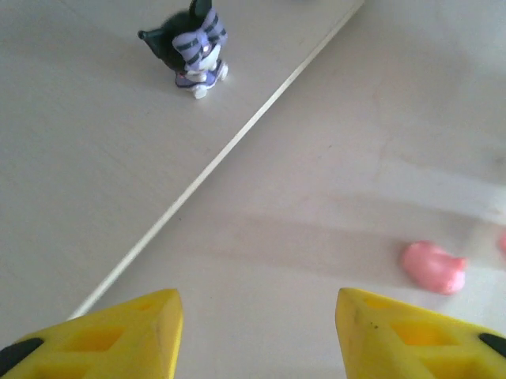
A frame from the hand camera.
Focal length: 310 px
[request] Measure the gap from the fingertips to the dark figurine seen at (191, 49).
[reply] 5.2 inches
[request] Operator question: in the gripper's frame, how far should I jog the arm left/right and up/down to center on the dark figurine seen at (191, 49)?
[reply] left 1.4 inches; up 2.7 inches
